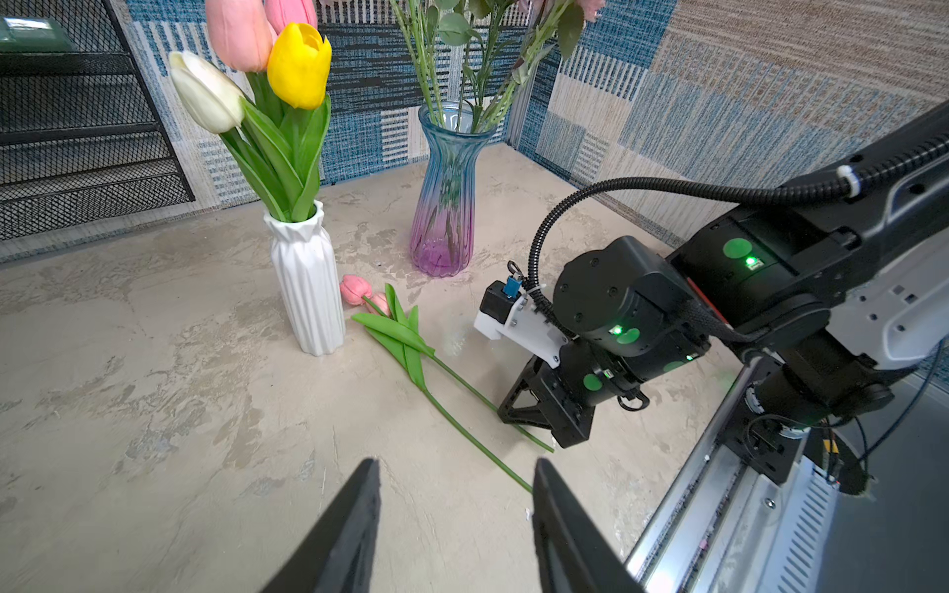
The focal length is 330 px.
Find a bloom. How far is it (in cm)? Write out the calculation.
Location: (209, 93)
Edges: (185, 108), (221, 72)
Span in the image = √((221 - 185)² + (108 - 72)²) = 51 px
True span ≈ 2.9 cm
Distance = focal length · true span / span in the image = 330 · 2.9 / 51 = 18.8 cm
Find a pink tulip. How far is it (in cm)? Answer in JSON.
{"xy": [238, 27], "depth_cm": 18.8}
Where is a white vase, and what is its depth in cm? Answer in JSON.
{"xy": [301, 248], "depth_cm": 31.0}
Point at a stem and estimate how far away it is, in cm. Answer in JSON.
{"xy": [430, 396], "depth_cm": 39.3}
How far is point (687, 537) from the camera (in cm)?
33.5
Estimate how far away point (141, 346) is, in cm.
39.3
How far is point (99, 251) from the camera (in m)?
0.484
